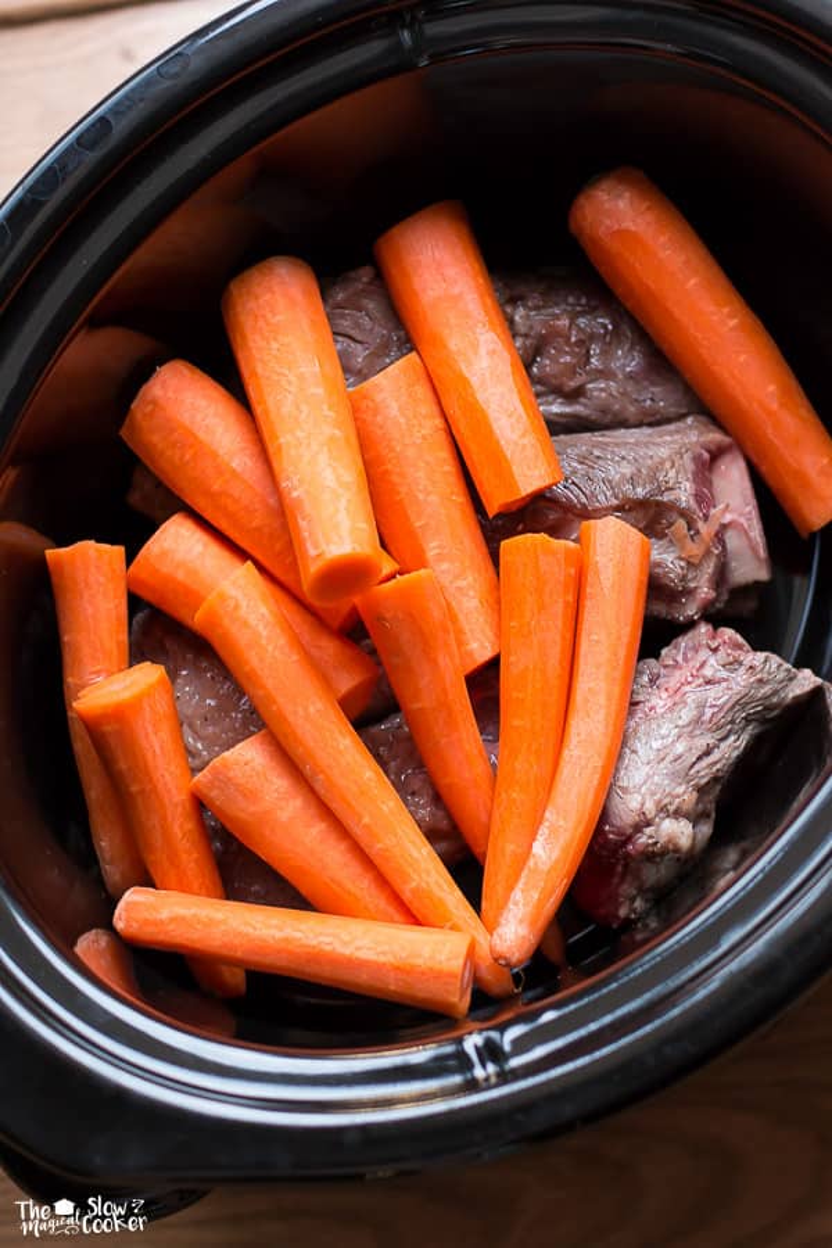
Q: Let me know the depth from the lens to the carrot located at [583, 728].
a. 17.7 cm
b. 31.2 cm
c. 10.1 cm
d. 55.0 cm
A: d. 55.0 cm
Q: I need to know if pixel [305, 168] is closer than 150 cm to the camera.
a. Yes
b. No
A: a. Yes
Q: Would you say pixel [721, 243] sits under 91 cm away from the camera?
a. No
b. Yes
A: b. Yes
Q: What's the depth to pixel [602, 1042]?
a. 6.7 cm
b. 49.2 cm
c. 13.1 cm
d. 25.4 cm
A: b. 49.2 cm
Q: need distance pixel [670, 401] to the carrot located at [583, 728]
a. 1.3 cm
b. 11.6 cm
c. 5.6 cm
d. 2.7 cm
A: b. 11.6 cm
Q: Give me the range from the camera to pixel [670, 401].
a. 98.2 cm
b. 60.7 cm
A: b. 60.7 cm
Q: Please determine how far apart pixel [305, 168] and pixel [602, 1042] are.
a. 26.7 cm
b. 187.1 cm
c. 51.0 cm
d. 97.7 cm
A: a. 26.7 cm
